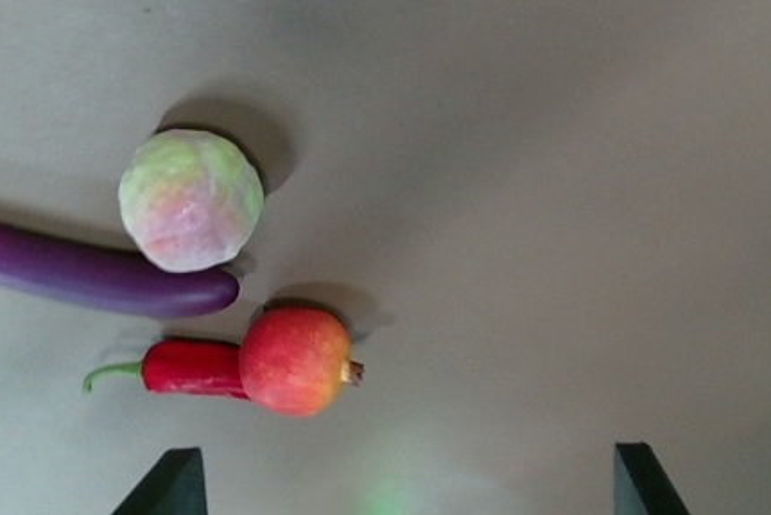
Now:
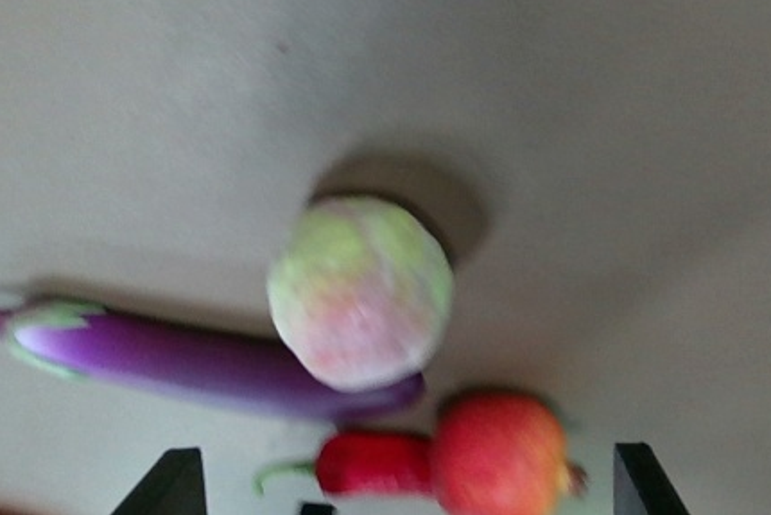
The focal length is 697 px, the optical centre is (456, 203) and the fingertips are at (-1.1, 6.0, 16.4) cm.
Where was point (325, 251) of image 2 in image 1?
[167, 161]
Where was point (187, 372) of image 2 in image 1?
[33, 269]
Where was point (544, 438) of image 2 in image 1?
[331, 338]
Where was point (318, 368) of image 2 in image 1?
[153, 251]
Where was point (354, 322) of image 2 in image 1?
[184, 213]
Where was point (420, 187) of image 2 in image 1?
[245, 126]
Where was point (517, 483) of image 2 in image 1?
[306, 368]
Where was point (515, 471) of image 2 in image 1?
[306, 359]
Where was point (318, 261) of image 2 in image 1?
[160, 168]
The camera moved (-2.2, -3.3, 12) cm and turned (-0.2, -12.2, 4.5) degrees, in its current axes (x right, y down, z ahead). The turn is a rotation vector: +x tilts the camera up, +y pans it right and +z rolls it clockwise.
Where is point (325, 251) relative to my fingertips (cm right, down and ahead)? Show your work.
In image 1: (167, 161)
Lens distortion: small
With the camera's turn undone = (167, 161) rotated by (0.2, 12.2, -4.5) degrees = (327, 177)
Parallax in y = 177 - 251 = -74 px
Pixels from centre = 177 - 203 = -26 px
Depth = (focal length · move down - pixels from centre · move ahead) / parallax = (697 · (-3.3) - (-26) · 12) / (-74) = (-2300.1 - (-312)) / (-74) = -1988.1 / (-74) = 26.9 cm
Right of the camera = (x - centre x) · depth / focal length = (325 - 456) · 26.9 / 697 = -5.1 cm
Down from the camera = (y - centre y) · depth / focal length = (251 - 203) · 26.9 / 697 = 1.9 cm
From the fingertips = (right, down, depth) - fingertips = (-5.1, 1.9, 26.9) - (-1.1, 6.0, 16.4) = (-4.0, -4.1, 10.5) cm
Between the fingers? no
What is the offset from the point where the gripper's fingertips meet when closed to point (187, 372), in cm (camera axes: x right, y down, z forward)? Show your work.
In image 1: (33, 269)
Lens distortion: small
With the camera's turn undone = (33, 269) rotated by (0.2, 12.2, -4.5) degrees = (221, 285)
Parallax in y = 285 - 372 = -87 px
Pixels from centre = 285 - 203 = 82 px
Depth = (focal length · move down - pixels from centre · move ahead) / parallax = (697 · (-3.3) - 82 · 12) / (-87) = (-2300.1 - 984) / (-87) = -3284.1 / (-87) = 37.7 cm
Right of the camera ≈ -14.7 cm
Down from the camera ≈ 9.2 cm
From the fingertips = (right, down, depth) - fingertips = (-14.7, 9.2, 37.7) - (-1.1, 6.0, 16.4) = (-13.6, 3.2, 21.3) cm
Between the fingers? no
